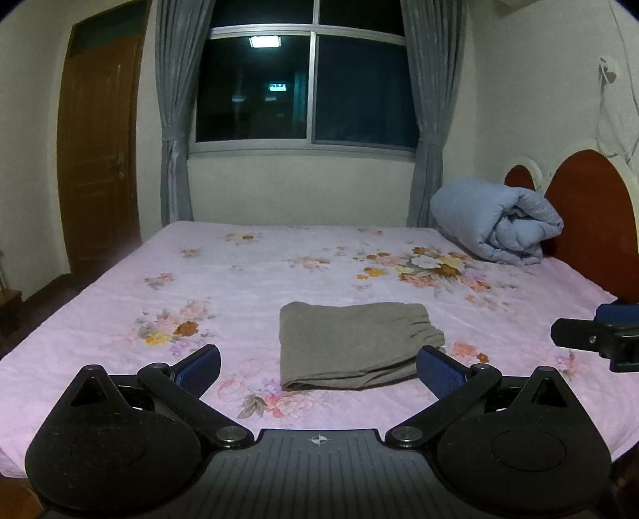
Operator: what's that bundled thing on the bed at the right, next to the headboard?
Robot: it's a light blue quilt that's been rolled up.
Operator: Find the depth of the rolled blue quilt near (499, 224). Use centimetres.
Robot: 106.1 cm
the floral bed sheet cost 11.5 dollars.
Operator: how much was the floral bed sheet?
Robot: the floral bed sheet cost 11.5 dollars.
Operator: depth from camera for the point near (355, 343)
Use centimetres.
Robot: 57.2 cm
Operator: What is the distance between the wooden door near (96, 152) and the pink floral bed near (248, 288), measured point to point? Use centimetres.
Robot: 193.0 cm
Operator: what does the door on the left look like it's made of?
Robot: brown wood
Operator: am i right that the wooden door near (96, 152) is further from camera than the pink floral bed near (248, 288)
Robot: Yes
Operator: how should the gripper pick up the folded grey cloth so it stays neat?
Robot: grip it gently through all the layers and lift slowly so it doesn't unfold.
